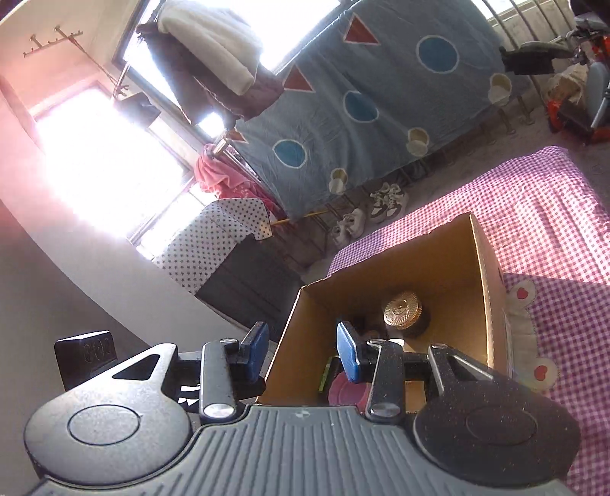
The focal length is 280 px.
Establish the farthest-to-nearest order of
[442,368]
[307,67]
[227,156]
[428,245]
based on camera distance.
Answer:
[227,156] > [307,67] > [428,245] > [442,368]

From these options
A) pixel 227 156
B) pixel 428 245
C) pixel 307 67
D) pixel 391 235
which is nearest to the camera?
pixel 428 245

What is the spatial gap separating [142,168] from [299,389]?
201.8cm

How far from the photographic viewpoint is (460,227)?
0.283 metres

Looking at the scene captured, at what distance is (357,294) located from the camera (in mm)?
428

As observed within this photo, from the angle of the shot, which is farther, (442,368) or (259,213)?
(259,213)

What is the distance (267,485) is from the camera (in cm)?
3.7

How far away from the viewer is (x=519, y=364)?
0.710 feet

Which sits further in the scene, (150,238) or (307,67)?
(150,238)

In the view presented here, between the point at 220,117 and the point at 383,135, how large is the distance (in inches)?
32.42

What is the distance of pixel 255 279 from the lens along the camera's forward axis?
1.361 meters

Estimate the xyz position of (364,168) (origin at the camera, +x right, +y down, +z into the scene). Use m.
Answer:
(0.351, -0.519, 1.538)

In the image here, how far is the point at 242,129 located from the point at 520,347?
1.738m

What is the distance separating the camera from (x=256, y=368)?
0.101 metres

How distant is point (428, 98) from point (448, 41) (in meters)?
0.326

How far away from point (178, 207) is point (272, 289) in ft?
3.194

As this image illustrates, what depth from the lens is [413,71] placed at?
1.056 metres

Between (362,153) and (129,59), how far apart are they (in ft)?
4.711

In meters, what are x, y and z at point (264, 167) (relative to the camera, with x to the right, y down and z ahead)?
(-0.247, -0.595, 1.749)

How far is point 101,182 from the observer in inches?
61.57

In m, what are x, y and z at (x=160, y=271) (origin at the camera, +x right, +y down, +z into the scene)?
(-0.546, 0.042, 1.001)

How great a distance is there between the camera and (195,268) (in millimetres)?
1152

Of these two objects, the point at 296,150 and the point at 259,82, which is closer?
the point at 259,82
